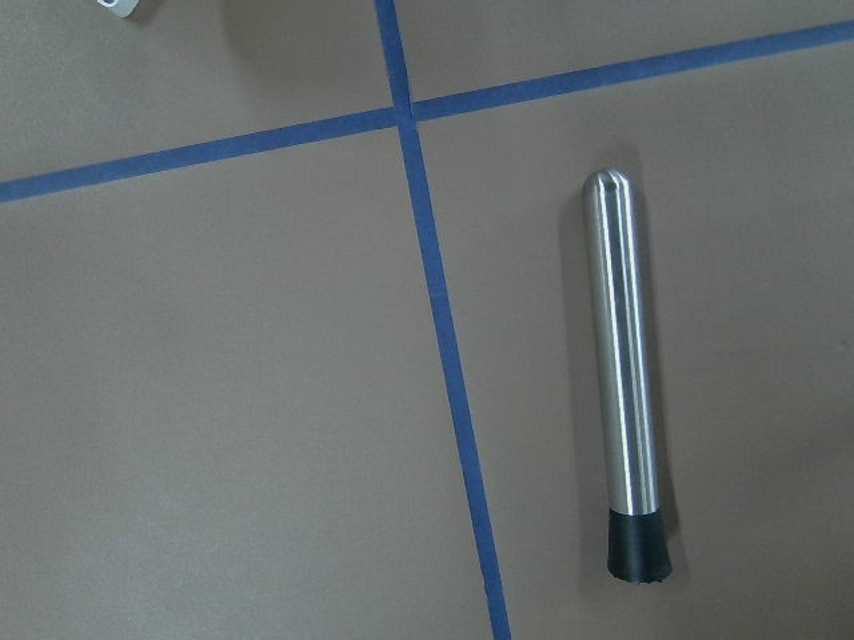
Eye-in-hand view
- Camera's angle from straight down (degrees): 6
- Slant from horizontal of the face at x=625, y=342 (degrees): 2
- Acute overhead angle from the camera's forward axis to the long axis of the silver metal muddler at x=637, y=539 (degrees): 3
